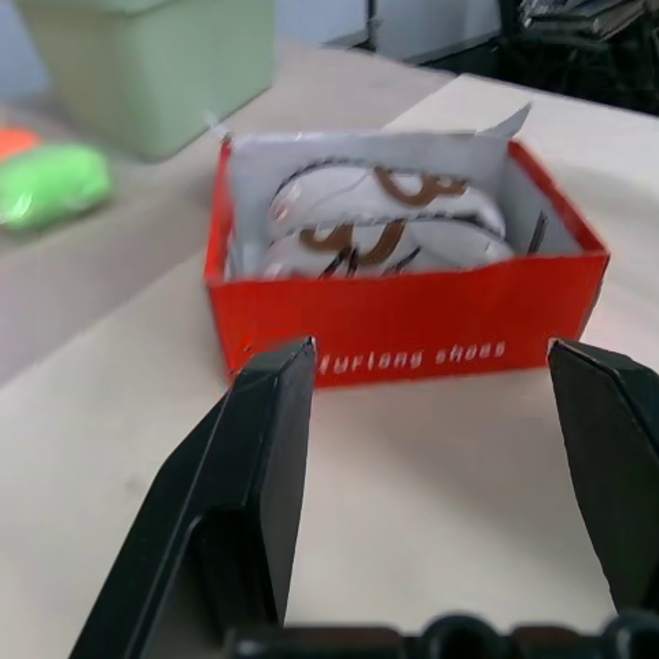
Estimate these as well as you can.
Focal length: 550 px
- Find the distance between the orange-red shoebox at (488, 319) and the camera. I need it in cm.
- 27.8 cm
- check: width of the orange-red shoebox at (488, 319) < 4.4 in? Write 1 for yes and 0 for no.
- 0
